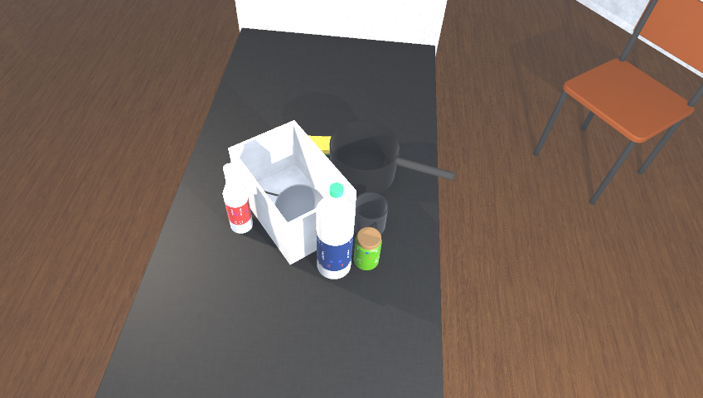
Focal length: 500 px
What's the distance from my viewpoint to the pot at (x=371, y=154)? Give it in m.
~1.55 m
I'm checking: the bottle at (x=236, y=201) further than 2 m from the camera? (Y/N)
N
Tell me which of the mug at (x=370, y=210) and the surface at (x=375, y=325) sits nearer to the lens.
the surface at (x=375, y=325)
What distance is the surface at (x=190, y=393) from the camera at? Give it in m.
~1.09 m
Tell me: the surface at (x=118, y=268) or the surface at (x=244, y=136), which is nearer the camera?
the surface at (x=244, y=136)
For this image, determine the depth of the surface at (x=535, y=245). Give it in m.
~2.30 m
Give an estimate of the distance between the pot at (x=371, y=154) and the bottle at (x=236, y=201). Give it in m.
~0.48 m
Report the point-to-point distance between the mug at (x=370, y=210) and the surface at (x=375, y=325). Give it in m.
~0.34 m
